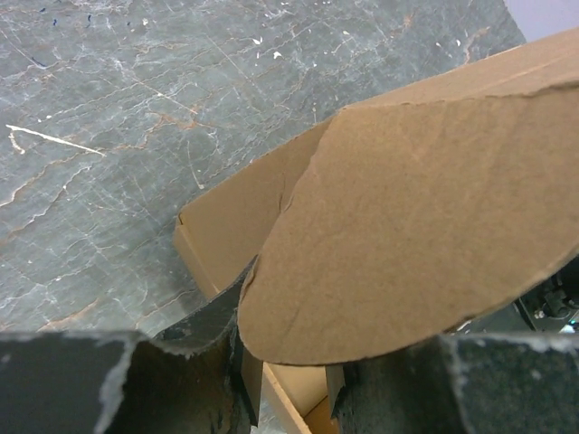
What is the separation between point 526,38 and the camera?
2.029ft

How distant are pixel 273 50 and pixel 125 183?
0.708 ft

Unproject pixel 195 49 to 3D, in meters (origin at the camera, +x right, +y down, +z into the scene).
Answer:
(-0.098, -0.165, 0.345)

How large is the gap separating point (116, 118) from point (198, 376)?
301mm

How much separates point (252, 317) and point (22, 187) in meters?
0.262

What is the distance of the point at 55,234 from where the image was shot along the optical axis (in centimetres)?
25.6

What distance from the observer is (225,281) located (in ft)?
0.751

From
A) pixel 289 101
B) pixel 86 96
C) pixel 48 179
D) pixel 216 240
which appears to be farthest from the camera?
pixel 289 101

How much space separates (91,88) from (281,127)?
17.2 cm

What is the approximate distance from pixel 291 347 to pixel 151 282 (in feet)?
0.757

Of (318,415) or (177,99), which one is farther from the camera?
(177,99)

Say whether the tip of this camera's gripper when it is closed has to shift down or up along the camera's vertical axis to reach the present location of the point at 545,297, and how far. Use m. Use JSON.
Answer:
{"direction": "down", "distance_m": 0.081}

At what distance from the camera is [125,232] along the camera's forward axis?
275mm

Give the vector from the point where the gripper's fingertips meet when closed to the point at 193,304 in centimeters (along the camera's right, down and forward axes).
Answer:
(-7.9, 5.1, 13.1)

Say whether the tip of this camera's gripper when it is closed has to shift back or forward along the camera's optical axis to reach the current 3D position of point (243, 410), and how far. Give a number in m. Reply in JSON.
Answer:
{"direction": "back", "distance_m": 0.070}

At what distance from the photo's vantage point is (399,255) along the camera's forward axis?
6.4cm

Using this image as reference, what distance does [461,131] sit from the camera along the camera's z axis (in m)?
0.065

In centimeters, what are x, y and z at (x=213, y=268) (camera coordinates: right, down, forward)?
(-5.4, 3.4, 23.1)

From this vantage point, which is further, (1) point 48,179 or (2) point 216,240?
(1) point 48,179

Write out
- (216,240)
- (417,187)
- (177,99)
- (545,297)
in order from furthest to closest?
(545,297)
(177,99)
(216,240)
(417,187)

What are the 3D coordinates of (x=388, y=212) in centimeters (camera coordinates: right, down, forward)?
(1.8, -0.1, 6.9)

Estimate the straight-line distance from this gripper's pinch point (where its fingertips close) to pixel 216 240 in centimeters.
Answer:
7.7

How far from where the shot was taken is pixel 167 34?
337 mm

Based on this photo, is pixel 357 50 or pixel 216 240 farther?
pixel 357 50

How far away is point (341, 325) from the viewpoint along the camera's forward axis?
6.6 cm

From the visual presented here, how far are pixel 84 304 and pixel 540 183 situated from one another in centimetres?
28.2

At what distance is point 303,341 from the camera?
0.070 meters
